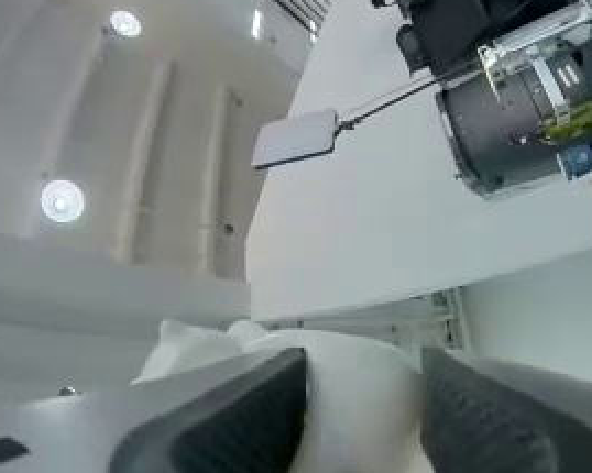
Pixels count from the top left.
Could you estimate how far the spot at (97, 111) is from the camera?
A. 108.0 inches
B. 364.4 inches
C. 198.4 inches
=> C.
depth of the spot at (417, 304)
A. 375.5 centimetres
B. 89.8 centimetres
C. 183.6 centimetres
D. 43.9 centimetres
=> A.
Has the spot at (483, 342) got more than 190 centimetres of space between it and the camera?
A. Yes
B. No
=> A.
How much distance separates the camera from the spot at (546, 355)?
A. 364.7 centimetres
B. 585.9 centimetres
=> A.
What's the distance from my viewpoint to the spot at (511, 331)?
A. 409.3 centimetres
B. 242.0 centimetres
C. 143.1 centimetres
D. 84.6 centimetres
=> A.
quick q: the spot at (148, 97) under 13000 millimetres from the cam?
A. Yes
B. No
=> A.
